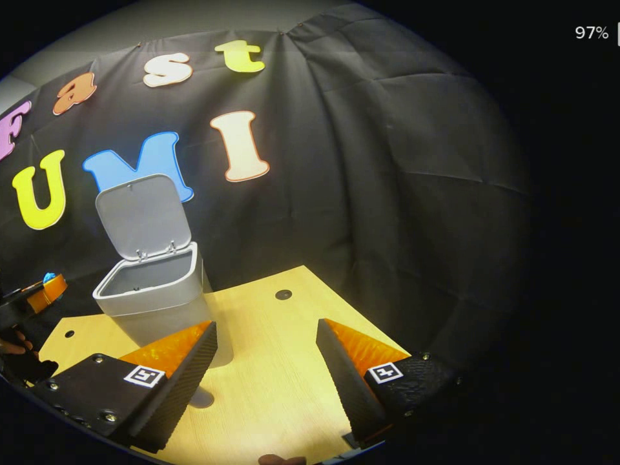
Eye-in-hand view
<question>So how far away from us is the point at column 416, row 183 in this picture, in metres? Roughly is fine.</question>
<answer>The camera is separated from the point at column 416, row 183 by 0.60 m.</answer>
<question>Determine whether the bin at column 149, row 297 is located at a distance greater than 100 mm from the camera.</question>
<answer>yep</answer>
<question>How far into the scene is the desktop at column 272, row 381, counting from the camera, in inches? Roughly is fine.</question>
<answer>In this image, the depth of the desktop at column 272, row 381 is roughly 13 in.</answer>
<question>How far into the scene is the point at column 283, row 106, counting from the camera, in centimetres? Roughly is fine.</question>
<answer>Measured from the camera, the point at column 283, row 106 is 67 cm away.</answer>
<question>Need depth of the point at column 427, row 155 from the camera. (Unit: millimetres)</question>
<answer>In this image, the depth of the point at column 427, row 155 is roughly 529 mm.</answer>
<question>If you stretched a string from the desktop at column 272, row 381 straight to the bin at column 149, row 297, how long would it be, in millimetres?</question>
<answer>The bin at column 149, row 297 lies at a distance from the desktop at column 272, row 381 of about 319 mm.</answer>
